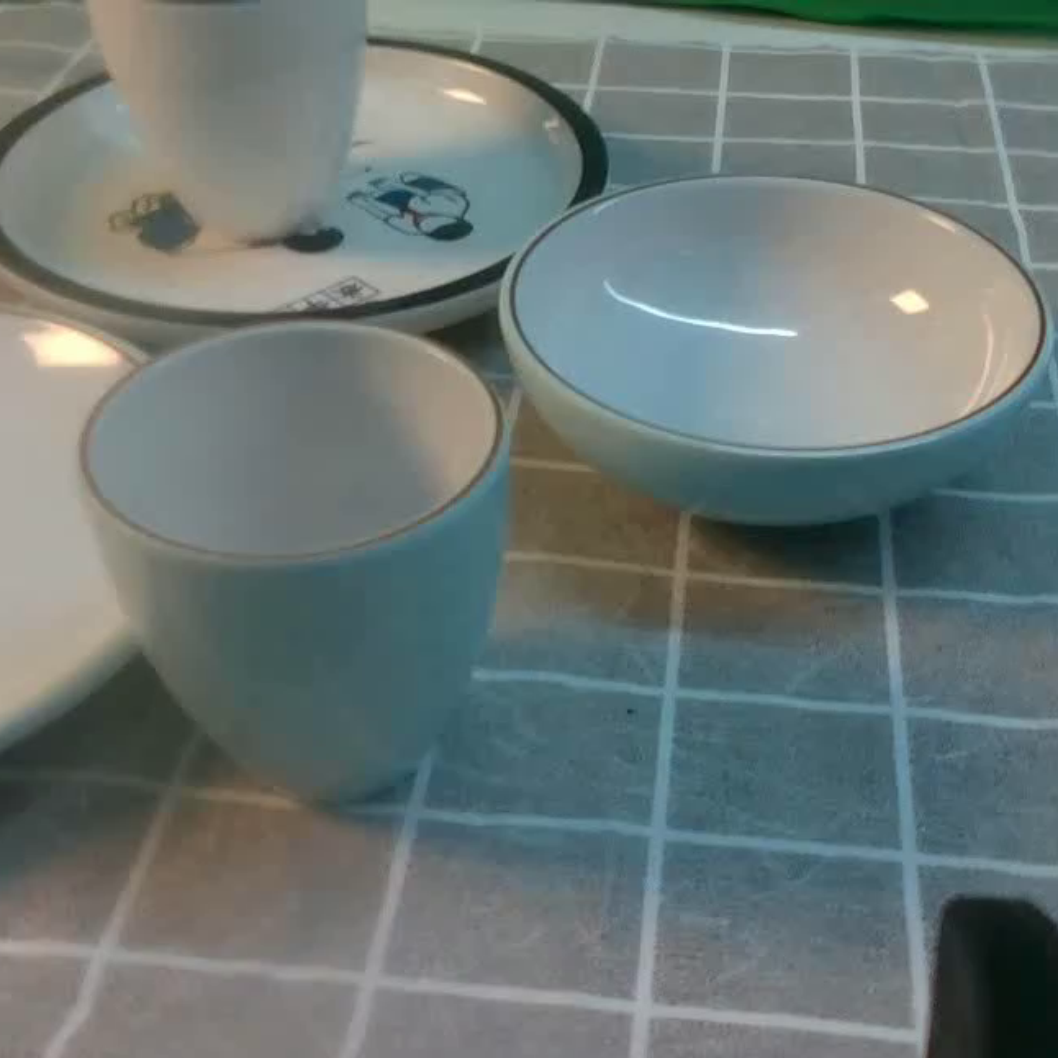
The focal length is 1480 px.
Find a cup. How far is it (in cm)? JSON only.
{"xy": [297, 559], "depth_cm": 22.9}
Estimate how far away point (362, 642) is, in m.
0.245
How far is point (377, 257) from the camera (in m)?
0.422
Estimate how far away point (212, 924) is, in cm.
26.5
